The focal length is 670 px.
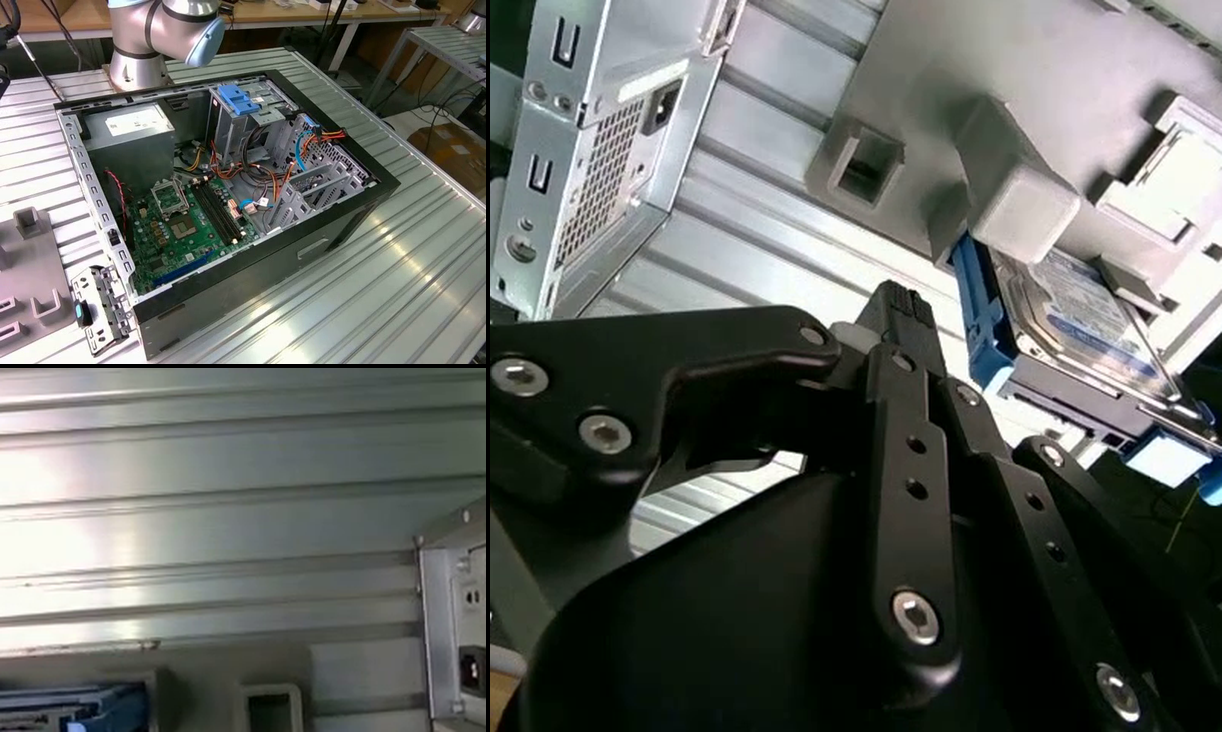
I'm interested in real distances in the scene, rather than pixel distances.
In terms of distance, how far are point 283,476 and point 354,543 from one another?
0.177 feet

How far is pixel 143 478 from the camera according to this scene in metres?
0.376

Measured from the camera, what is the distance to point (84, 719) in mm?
212

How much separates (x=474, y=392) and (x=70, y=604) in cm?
25.6

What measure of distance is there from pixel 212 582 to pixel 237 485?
55mm

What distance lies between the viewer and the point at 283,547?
372mm

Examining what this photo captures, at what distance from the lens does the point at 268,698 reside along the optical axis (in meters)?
0.332

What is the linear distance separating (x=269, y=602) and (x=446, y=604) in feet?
0.311

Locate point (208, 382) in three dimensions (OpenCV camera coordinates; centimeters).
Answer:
(-1.9, -9.3, 38.3)

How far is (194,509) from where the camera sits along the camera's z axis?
37.4 cm

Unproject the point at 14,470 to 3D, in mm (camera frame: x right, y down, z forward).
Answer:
(-126, -44, 376)

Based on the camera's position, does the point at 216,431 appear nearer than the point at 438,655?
No

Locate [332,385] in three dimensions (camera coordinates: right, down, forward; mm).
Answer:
(51, -92, 383)

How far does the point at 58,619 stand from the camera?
0.367m

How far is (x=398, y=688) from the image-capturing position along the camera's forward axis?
363mm

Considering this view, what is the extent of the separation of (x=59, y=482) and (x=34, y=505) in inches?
0.75

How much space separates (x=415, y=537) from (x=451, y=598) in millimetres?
39

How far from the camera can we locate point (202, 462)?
37.7 centimetres

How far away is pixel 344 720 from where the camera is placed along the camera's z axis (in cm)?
36.0

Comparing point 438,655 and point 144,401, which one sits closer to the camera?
point 438,655

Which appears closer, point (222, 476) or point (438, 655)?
point (438, 655)
